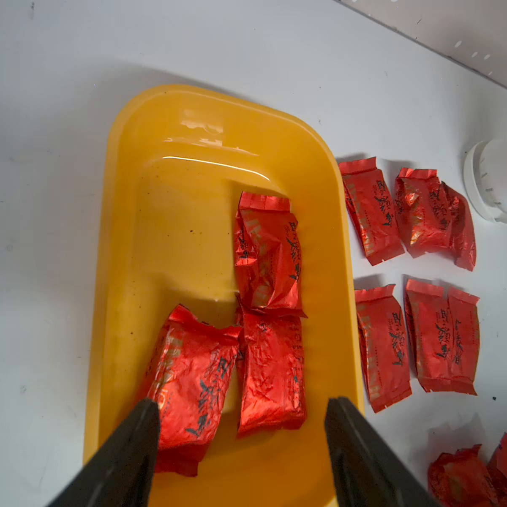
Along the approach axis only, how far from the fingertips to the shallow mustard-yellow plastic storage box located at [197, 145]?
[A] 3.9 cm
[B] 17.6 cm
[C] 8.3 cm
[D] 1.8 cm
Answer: [B] 17.6 cm
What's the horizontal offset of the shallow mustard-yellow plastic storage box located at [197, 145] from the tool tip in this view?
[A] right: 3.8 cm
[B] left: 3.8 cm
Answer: [B] left: 3.8 cm
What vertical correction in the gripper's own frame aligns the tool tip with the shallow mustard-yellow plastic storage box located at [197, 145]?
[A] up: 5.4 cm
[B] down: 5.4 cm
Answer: [A] up: 5.4 cm
